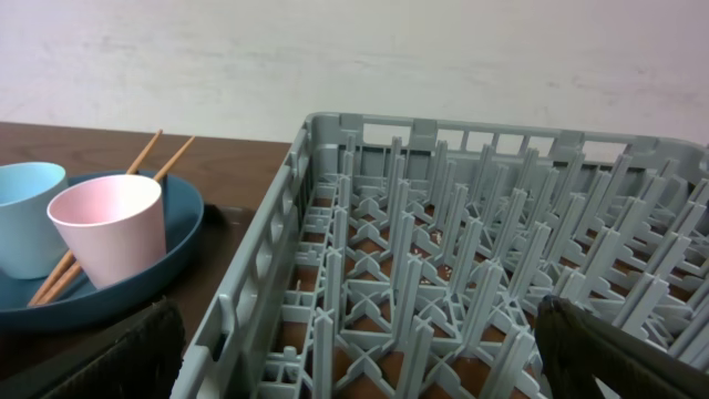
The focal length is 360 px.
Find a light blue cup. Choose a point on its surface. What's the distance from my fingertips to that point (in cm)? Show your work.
Where the fingertips would meet: pixel (350, 329), depth ≈ 9.5 cm
Light blue cup: pixel (33, 181), depth ≈ 31.3 cm
Ahead = object depth - fingertip depth = 31.3 - 9.5 = 21.8 cm
Right of the fingertips ≈ -27.9 cm
Down from the fingertips ≈ -4.9 cm
Distance = sqrt(ahead^2 + right^2 + down^2) = sqrt(21.8^2 + (-27.9)^2 + (-4.9)^2) = 35.7 cm
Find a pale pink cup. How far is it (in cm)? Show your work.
Position in the image: (104, 212)
Opposite edges: (93, 179), (140, 271)
Apparent span = sqrt((140 - 93)^2 + (271 - 179)^2) = 103 px
Actual span ≈ 8.8 cm
Distance from the camera = focal length * actual span / apparent span = 360 * 8.8 / 103 = 30.8 cm
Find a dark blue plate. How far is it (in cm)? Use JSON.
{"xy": [84, 305], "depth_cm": 24.9}
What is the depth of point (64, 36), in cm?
55.1
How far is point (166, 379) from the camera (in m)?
0.091
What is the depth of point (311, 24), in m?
0.526
